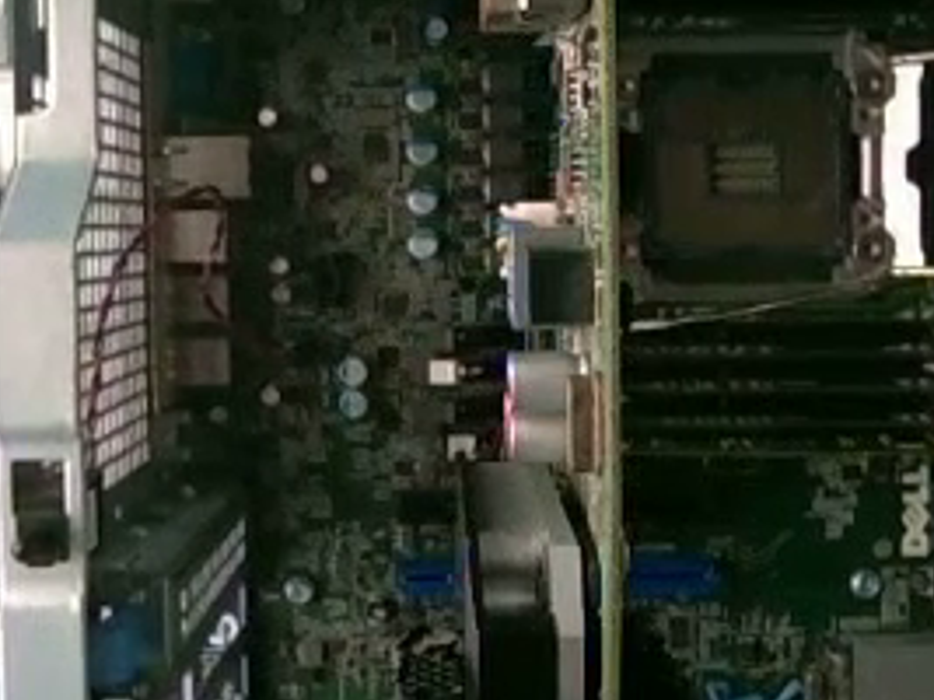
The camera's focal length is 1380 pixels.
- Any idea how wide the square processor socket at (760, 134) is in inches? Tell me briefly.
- Maybe 2.6 in.
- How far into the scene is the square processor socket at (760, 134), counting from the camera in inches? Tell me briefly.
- Depth: 15.5 in.
